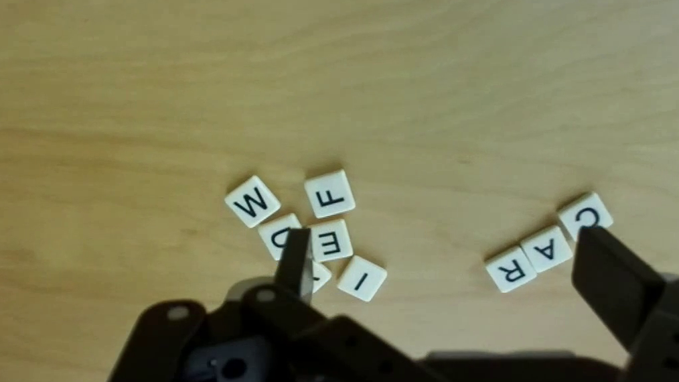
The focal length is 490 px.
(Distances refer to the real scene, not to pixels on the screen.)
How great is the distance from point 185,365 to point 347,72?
13.9 cm

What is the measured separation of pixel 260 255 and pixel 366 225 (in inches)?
2.10

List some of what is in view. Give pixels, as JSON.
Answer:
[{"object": "half-covered block", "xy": [276, 235]}]

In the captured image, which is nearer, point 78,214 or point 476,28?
point 476,28

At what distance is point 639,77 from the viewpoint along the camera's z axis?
198 millimetres

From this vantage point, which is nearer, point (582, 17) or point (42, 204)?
point (582, 17)

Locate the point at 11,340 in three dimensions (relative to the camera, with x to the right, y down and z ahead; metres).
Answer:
(-0.171, 0.078, 0.263)

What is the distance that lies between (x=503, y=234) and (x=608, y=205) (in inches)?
1.91

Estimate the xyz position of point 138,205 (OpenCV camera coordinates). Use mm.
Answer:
(-92, 7, 229)

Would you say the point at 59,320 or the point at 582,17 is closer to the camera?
the point at 582,17

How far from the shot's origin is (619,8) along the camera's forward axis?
0.188m

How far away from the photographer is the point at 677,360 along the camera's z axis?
0.277 ft

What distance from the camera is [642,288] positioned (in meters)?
0.124

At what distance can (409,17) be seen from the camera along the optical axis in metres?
0.193

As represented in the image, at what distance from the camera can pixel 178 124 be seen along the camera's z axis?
214mm

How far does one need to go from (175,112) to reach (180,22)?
37 millimetres

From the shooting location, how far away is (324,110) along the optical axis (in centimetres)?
20.9

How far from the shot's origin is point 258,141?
215mm
